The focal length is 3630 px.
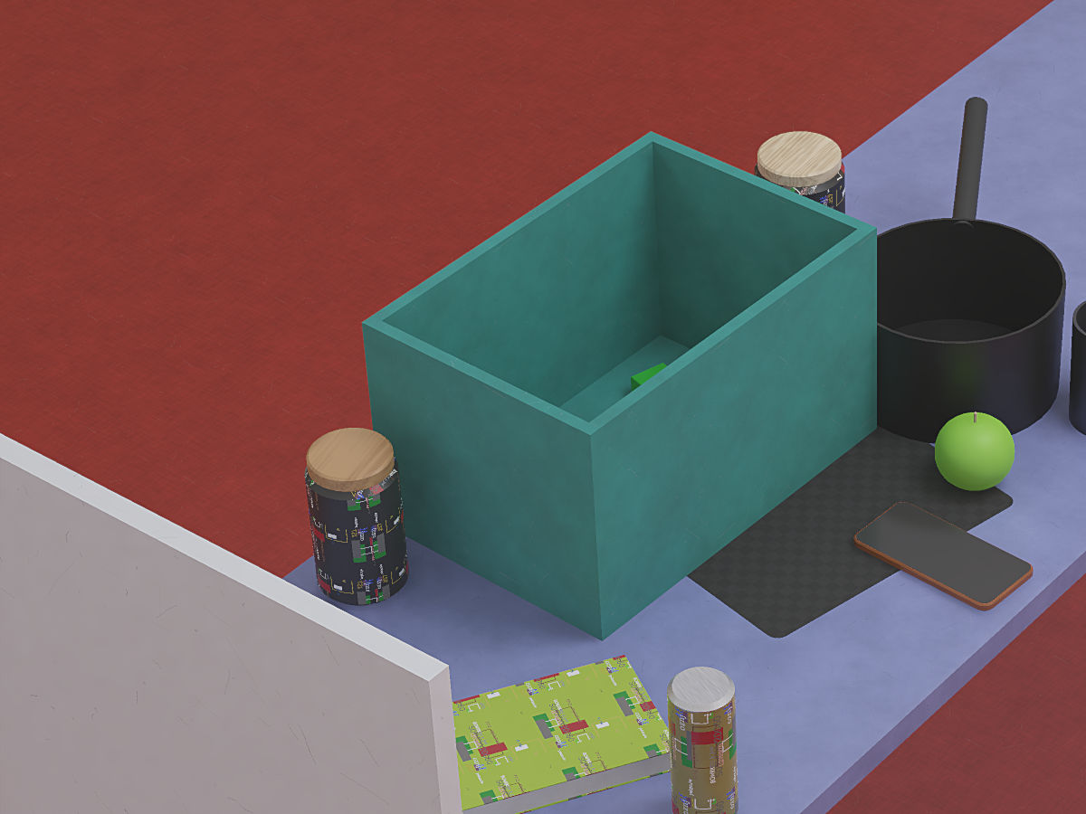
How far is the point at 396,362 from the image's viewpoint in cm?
309.3

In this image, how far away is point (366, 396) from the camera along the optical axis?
486.5 centimetres

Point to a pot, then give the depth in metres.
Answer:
(965, 302), 3.415 metres

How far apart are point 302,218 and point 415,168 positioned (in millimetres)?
199

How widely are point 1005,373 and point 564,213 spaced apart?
418 mm

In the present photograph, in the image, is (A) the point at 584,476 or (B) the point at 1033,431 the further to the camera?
(B) the point at 1033,431

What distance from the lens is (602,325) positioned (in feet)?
11.006

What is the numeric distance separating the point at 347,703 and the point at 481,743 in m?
0.495

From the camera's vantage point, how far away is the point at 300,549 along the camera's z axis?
4610 mm

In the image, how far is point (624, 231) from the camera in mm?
3326

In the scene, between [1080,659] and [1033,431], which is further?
[1080,659]

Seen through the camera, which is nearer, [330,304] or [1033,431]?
[1033,431]

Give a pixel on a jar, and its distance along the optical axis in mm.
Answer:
(356, 516), 3076 mm

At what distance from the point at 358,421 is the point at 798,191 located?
4.748ft

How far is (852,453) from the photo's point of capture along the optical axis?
10.749 feet

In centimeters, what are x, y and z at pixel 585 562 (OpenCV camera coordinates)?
(3.6, 13.0, 304.6)

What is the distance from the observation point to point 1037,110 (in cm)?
372.1

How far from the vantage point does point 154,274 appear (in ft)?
16.819

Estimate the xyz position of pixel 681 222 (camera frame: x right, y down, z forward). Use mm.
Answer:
(127, -169, 3334)
